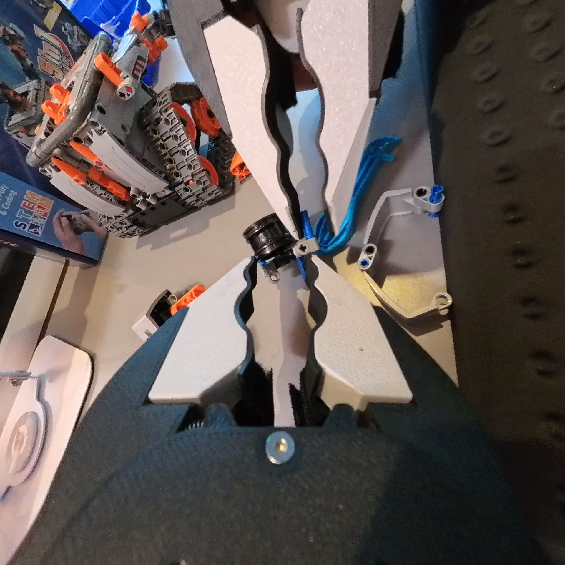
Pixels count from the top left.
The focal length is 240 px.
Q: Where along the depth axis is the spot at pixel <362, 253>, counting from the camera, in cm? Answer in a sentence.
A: In camera coordinates, the spot at pixel <362, 253> has a depth of 13.2 centimetres.
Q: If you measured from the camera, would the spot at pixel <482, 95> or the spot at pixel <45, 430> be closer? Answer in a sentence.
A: Of the spot at pixel <482, 95> and the spot at pixel <45, 430>, the shallower in depth is the spot at pixel <482, 95>.
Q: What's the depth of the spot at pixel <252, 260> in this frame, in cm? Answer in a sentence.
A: From the viewpoint of this photo, the spot at pixel <252, 260> is 12.4 centimetres away.
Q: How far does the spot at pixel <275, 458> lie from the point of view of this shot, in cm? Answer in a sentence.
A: The distance from the camera to the spot at pixel <275, 458> is 5.2 centimetres.
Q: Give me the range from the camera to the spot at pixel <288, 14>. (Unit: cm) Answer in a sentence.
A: The distance from the camera to the spot at pixel <288, 14> is 10.5 centimetres.
